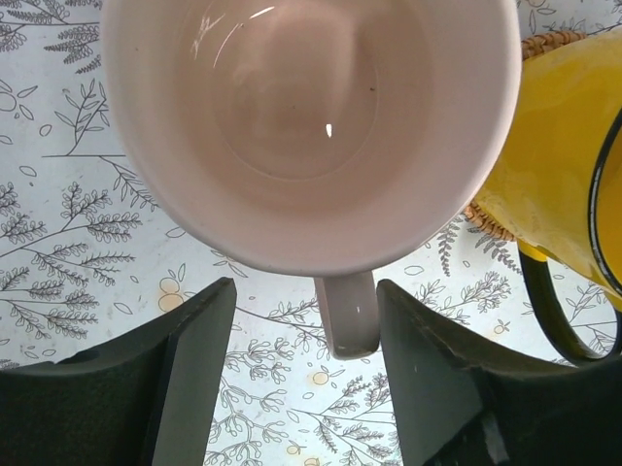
Question: checking depth order, the surface at (270, 405) or the yellow cup near (564, 156) nearer the camera?
A: the surface at (270, 405)
B: the yellow cup near (564, 156)
Answer: B

Question: Say how far the surface at (147, 358) is from the yellow cup near (564, 156).
A: 17.4 in
B: 4.8 in
C: 2.5 in
D: 9.1 in
Answer: B

Question: distance camera the surface at (468, 434)
A: 2.5 in
B: 12.1 in
C: 5.6 in
D: 26.5 in
Answer: A

Question: From where this photo was taken, how far away is the cream-pink cup near (311, 127)?
A: 6.3 in
B: 12.7 in
Answer: A

Question: Depth of the surface at (181, 330) from the viewer?
A: 3.6 in
B: 1.8 in
C: 0.9 in
Answer: A

Question: Is the surface at (147, 358) or the surface at (203, 451) the nearer one?
A: the surface at (203, 451)
B: the surface at (147, 358)
Answer: B

Question: Work out which of the surface at (600, 313) and the surface at (291, 169) is closer to the camera.
A: the surface at (600, 313)
B: the surface at (291, 169)
Answer: B

